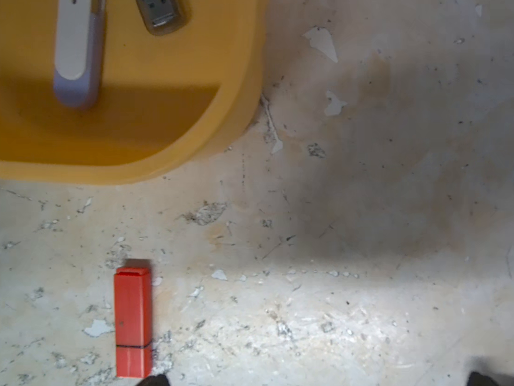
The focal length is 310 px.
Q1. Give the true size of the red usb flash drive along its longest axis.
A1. 55 mm

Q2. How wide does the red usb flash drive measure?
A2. 18 mm

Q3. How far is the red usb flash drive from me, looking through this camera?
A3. 161 mm

